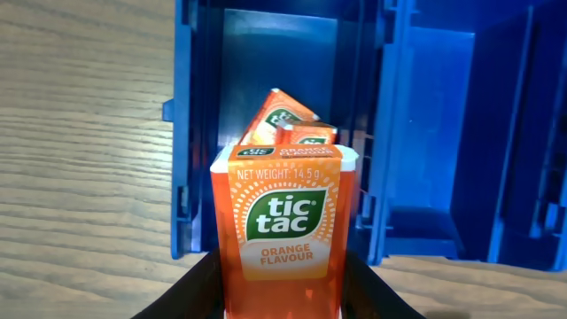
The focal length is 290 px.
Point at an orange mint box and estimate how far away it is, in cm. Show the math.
Pixel: (284, 184)
Edges: (218, 231), (346, 231)
Apparent size = 346 - 218 = 128 px
Actual size ≈ 3.5 cm
Depth = focal length · actual size / apparent size = 290 · 3.5 / 128 = 7.9 cm
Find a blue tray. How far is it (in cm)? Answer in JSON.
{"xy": [431, 75], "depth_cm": 20.8}
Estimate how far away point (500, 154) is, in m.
0.178
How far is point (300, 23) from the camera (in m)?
0.198
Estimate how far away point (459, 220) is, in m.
0.210
